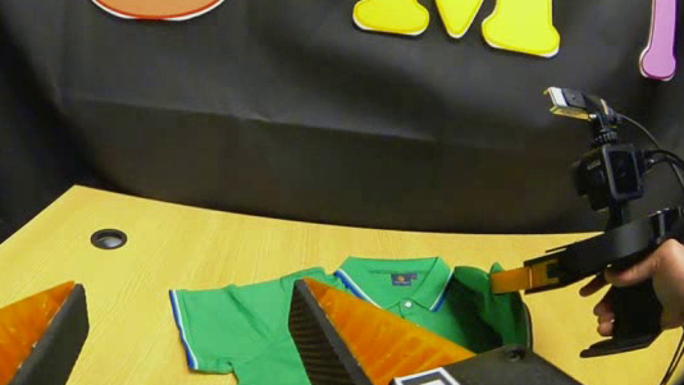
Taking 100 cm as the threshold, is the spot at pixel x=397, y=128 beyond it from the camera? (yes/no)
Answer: no
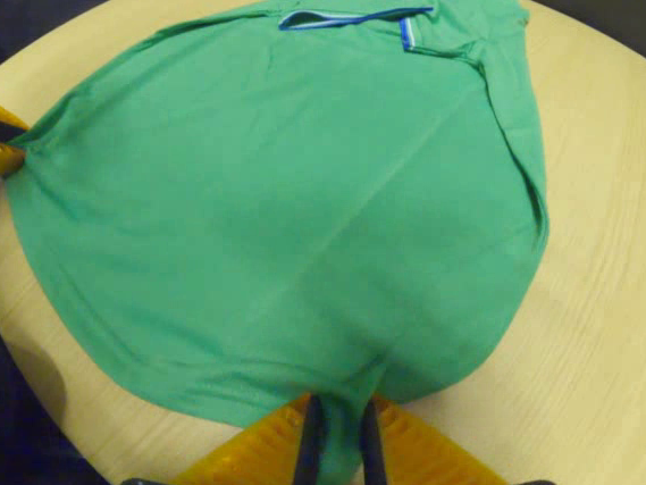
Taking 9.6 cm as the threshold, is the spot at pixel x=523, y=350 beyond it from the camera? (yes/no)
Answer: yes
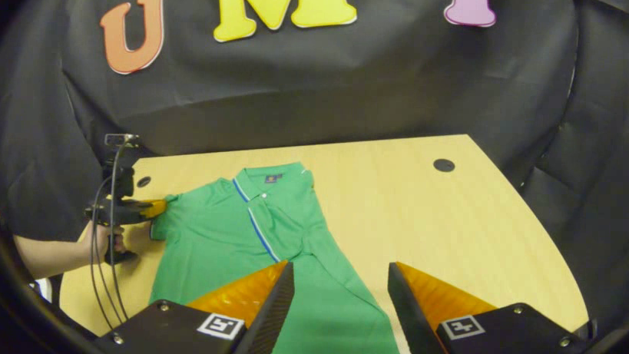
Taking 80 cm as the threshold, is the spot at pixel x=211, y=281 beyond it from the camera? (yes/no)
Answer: no
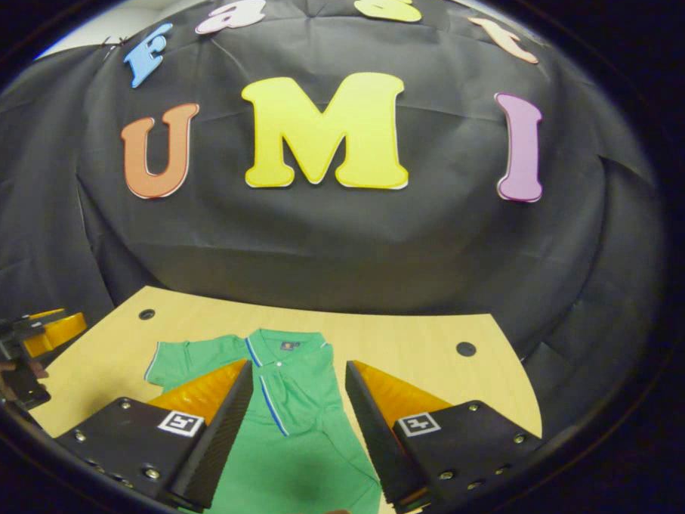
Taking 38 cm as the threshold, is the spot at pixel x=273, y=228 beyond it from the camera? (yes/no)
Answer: yes
